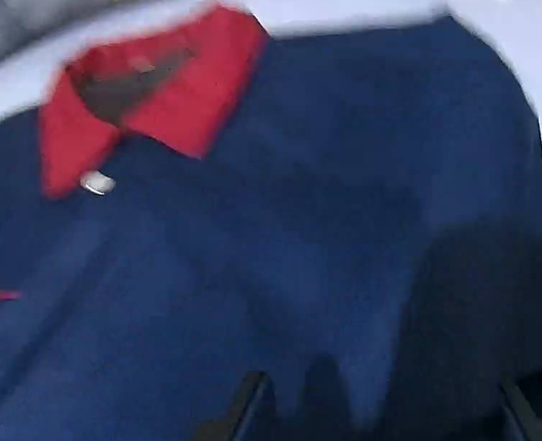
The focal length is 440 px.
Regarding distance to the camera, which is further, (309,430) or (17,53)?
(17,53)

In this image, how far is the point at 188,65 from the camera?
0.260m

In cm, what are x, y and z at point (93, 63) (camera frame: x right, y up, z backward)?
(-14.1, 12.0, -30.8)

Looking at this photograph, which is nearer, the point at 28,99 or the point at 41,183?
the point at 41,183

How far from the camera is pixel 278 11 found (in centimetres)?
32.7

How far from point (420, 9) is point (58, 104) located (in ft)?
0.887

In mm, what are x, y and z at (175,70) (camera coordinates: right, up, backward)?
(-62, 93, -263)

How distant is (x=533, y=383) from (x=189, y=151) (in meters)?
0.179

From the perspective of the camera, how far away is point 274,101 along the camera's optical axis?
0.228 m

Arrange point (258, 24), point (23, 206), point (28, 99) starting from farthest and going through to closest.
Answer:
point (28, 99), point (258, 24), point (23, 206)

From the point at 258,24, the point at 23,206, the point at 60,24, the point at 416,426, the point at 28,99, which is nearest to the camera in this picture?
the point at 416,426

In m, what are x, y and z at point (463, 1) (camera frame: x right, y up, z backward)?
(0.142, 0.179, -0.300)

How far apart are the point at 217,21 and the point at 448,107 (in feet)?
0.566

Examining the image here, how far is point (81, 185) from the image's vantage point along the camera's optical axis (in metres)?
0.222

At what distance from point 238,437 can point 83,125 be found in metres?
0.228

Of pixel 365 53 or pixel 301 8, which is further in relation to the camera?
pixel 301 8

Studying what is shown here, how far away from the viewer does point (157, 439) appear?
0.128 meters

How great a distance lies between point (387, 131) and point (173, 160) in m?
0.102

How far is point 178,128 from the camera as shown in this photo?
22.6 cm

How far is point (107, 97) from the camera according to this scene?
0.271 meters

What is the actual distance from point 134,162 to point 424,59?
0.162m

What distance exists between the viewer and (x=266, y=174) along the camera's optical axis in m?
0.194

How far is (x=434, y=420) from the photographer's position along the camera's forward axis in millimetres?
113
